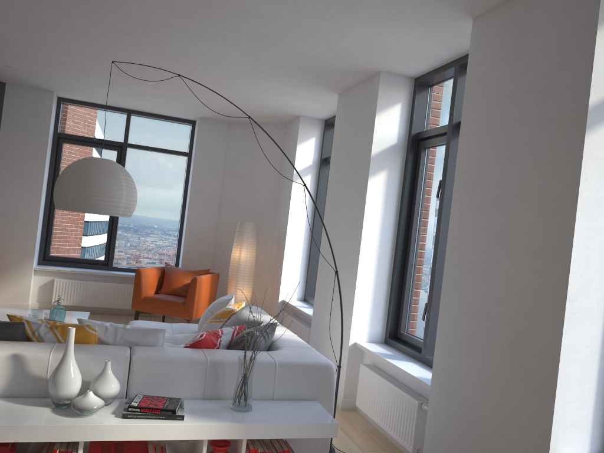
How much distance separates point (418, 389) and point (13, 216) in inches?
230

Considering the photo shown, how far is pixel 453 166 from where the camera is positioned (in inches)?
160

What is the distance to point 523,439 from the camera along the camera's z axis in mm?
2560

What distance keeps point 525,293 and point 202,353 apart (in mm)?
1835

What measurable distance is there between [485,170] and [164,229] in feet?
19.5

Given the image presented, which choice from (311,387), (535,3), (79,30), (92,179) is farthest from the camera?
(79,30)

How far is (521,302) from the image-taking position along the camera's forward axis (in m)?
2.68

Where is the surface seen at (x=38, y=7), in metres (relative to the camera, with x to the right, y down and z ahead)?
(-2.05, -1.70, 4.07)

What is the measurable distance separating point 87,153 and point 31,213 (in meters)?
1.20

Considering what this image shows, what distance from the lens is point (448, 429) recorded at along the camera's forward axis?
3126 mm

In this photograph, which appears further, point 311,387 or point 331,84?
point 331,84

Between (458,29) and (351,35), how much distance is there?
0.77 metres

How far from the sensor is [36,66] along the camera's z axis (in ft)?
19.2

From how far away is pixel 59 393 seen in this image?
257cm

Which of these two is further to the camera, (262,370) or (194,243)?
(194,243)

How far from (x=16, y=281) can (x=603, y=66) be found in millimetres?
7123

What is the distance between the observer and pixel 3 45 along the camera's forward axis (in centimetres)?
518

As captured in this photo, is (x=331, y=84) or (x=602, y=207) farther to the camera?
(x=331, y=84)

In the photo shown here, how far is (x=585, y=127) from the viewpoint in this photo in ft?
7.94

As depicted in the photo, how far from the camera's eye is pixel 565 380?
2419mm

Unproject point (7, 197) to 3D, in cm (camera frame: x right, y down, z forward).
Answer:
(-392, -38, 697)

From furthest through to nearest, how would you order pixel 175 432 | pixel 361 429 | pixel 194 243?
pixel 194 243 > pixel 361 429 > pixel 175 432

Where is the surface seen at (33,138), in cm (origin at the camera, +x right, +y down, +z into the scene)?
(-361, -118, 704)
